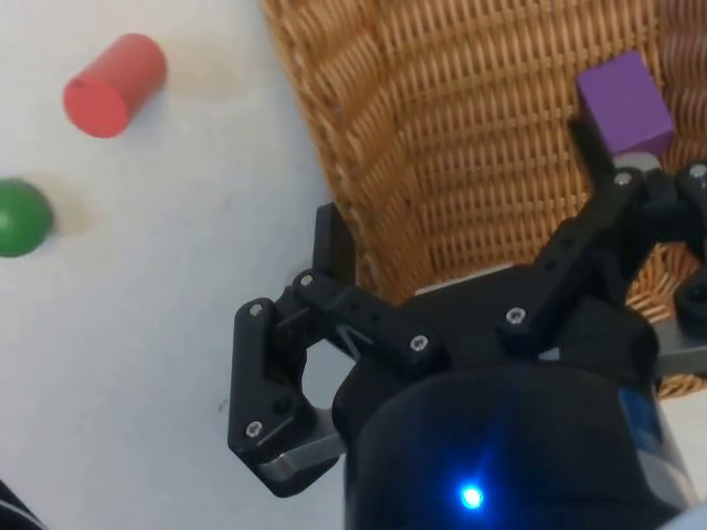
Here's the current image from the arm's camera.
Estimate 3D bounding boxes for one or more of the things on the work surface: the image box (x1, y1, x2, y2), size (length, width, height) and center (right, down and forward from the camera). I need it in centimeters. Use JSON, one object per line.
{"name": "red cylinder", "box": [64, 34, 167, 138], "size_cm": [3.1, 2.8, 5.7], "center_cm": [-11.1, -8.8, 32.6]}

